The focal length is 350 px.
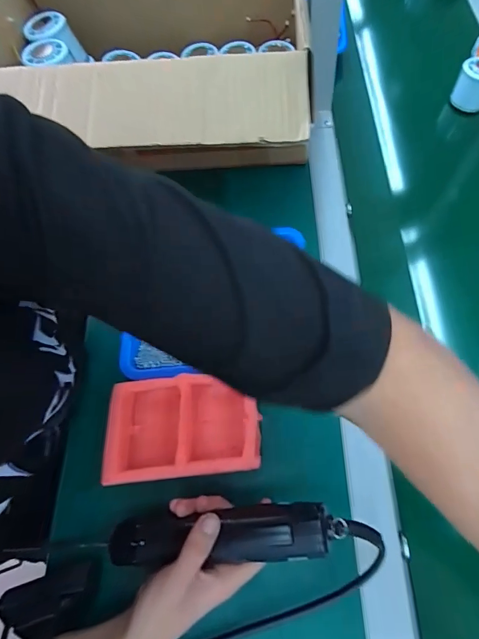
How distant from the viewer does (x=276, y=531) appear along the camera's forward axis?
0.306 metres

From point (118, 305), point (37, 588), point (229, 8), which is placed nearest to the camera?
point (118, 305)

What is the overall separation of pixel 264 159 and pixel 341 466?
0.405 m

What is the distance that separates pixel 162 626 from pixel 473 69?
0.745 m

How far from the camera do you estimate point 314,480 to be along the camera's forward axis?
1.211 feet

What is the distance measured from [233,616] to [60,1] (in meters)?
0.861

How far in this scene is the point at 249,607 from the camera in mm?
376

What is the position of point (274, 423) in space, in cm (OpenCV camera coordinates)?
(4.5, 10.5, 39.2)

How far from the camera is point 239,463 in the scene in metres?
0.358

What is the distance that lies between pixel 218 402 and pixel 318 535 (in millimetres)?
152

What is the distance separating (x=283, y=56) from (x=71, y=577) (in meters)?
0.535

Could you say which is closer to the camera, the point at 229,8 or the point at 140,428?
the point at 140,428

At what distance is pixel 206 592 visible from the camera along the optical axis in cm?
31.7

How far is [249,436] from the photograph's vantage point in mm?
364

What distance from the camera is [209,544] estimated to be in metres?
0.312

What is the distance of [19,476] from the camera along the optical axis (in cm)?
34.9

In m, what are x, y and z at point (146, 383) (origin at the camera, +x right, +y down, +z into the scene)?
(-0.087, 0.059, 0.391)

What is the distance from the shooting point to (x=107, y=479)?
37.9 cm

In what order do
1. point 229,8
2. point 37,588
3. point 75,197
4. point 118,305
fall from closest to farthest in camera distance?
point 75,197 → point 118,305 → point 37,588 → point 229,8

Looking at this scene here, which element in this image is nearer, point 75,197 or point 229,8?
point 75,197

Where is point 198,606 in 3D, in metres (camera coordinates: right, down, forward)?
(-0.025, 0.216, 0.316)

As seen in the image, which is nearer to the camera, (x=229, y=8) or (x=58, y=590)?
(x=58, y=590)

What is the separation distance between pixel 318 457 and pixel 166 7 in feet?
2.138
